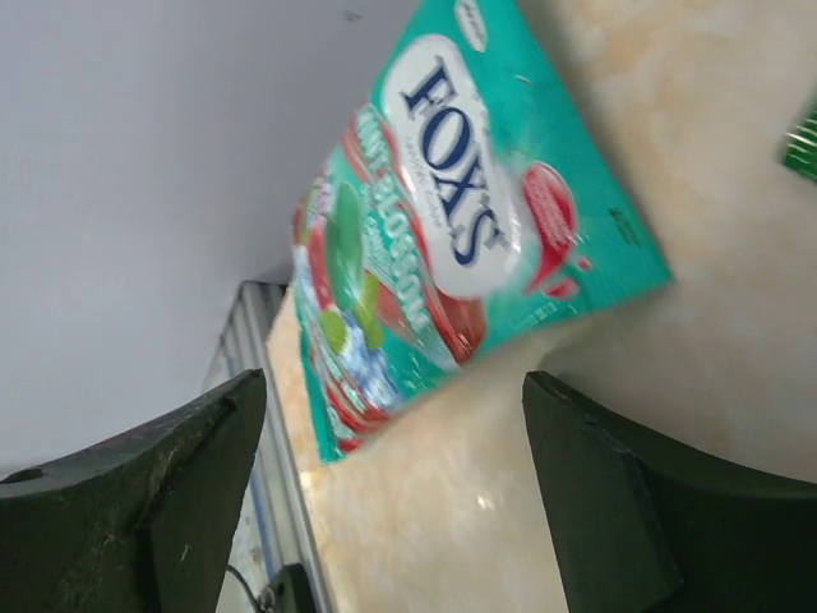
Estimate how far the teal packet at 466,222 sits to the left or right of the gripper tips.

Maybe 21 mm to the right.

Looking at the gripper, is the green packet at 801,139 off to its left or its right?

The green packet at 801,139? right.

Approach-axis distance from fingertips to the teal packet at 466,222, please.

33 mm.

